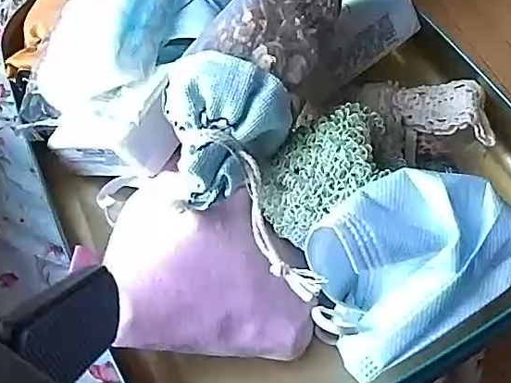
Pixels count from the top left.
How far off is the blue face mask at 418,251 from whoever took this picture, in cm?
About 21.4 centimeters.
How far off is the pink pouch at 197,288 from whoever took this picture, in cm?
About 22.8 centimeters.
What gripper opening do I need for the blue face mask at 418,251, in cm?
The blue face mask at 418,251: about 7.6 centimeters.
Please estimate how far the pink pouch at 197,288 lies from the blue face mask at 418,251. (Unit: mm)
I'd say 77 millimeters.
